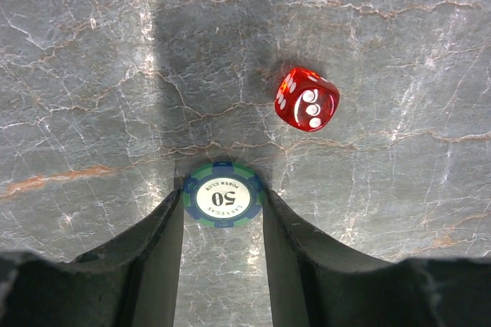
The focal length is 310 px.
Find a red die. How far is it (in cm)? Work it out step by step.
Location: (307, 100)
Edges: (280, 84), (331, 116)
Apparent size = √((331 − 280)² + (116 − 84)²) = 60 px
Actual size ≈ 2.2 cm
Distance from the camera = focal length × actual size ÷ apparent size = 310 × 2.2 ÷ 60 = 11.4 cm
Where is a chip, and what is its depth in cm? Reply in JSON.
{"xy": [224, 193], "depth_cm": 14.5}
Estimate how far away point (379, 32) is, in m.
0.11
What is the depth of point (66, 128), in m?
0.13
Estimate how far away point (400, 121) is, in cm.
13.0
